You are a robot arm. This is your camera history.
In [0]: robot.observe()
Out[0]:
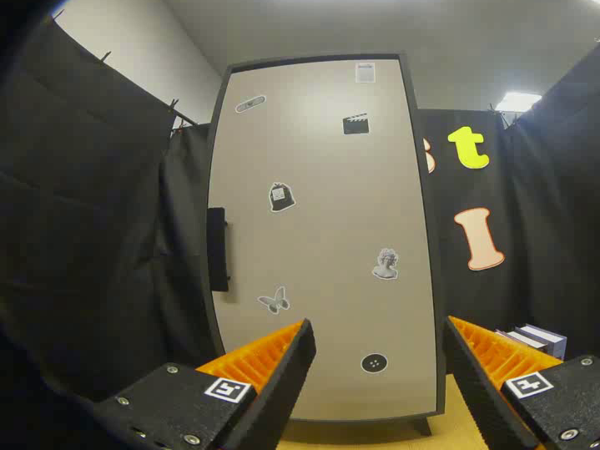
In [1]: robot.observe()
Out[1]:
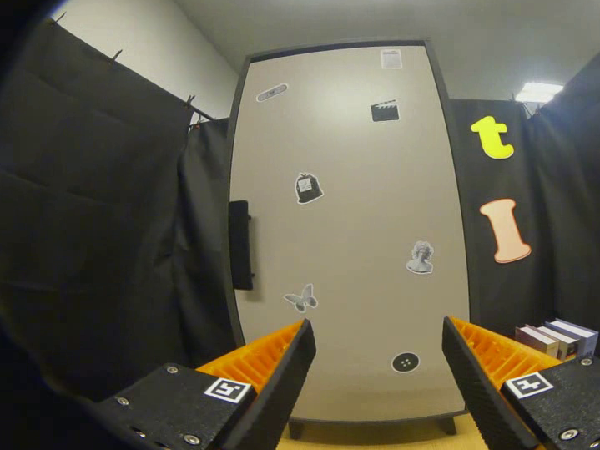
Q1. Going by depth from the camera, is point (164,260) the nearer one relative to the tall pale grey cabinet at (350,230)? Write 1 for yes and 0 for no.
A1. 0

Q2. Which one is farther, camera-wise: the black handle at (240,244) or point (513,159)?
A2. point (513,159)

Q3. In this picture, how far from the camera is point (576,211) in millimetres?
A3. 563mm

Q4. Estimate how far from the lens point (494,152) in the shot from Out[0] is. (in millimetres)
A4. 1041mm

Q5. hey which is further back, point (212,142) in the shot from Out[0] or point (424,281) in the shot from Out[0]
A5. point (212,142) in the shot from Out[0]

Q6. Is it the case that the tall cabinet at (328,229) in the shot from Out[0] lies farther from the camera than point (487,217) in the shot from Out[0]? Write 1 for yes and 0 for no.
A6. 0

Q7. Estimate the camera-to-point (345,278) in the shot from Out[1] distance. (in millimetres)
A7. 372mm

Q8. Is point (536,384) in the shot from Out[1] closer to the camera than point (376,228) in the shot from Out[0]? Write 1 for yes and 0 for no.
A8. 1

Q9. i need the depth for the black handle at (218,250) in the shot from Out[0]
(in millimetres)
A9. 417mm

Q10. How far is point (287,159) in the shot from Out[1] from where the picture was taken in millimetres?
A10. 416mm

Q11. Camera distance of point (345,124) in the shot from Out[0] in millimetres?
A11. 422mm

